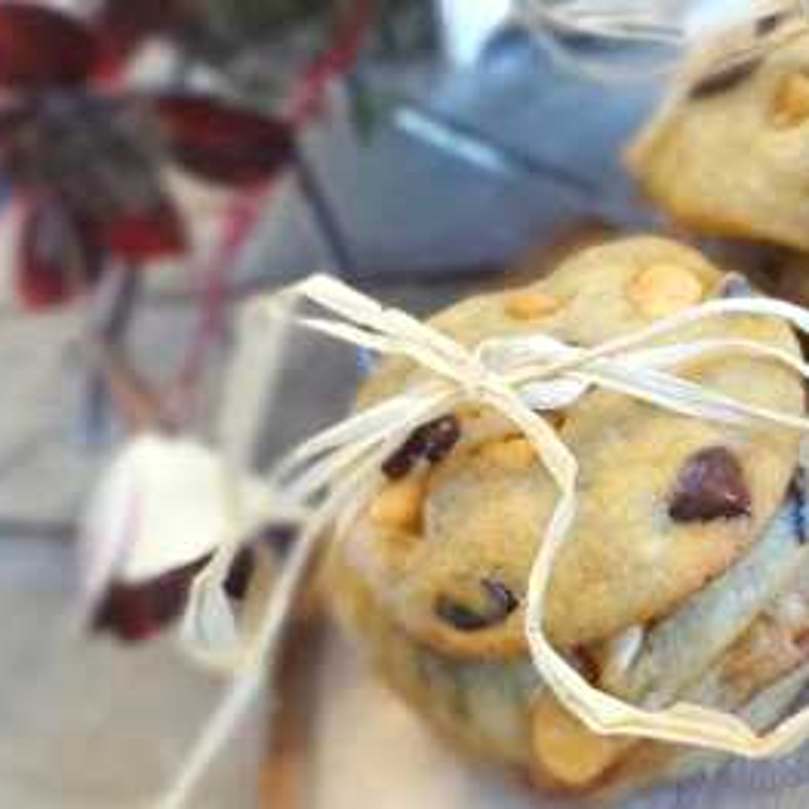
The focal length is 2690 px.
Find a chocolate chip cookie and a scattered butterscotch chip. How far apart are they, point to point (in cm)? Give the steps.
Chocolate chip cookie: pixel (619, 456), depth: about 32.9 cm
Scattered butterscotch chip: pixel (570, 745), depth: about 33.1 cm
Difference across the image: about 3.6 cm
Depth difference = 33.1 - 32.9 = 0.2 cm
Straight-line distance = sqrt(difference across the image^2 + depth difference^2) = sqrt(3.6^2 + 0.2^2) = 3.6 cm
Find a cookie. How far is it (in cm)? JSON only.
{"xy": [721, 675], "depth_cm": 33.5}
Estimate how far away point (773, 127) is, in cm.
36.1
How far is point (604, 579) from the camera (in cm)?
32.2
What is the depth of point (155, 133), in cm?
47.9
